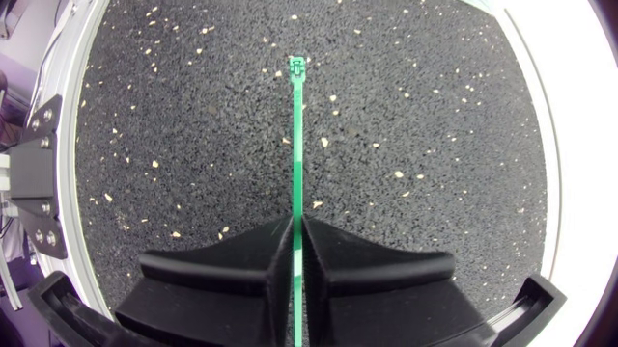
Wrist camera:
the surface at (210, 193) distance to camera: 13.7 centimeters
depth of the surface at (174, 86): 14.2 centimeters
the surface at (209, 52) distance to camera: 14.7 centimeters
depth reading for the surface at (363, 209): 14.3 centimeters
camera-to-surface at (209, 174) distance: 13.8 centimeters
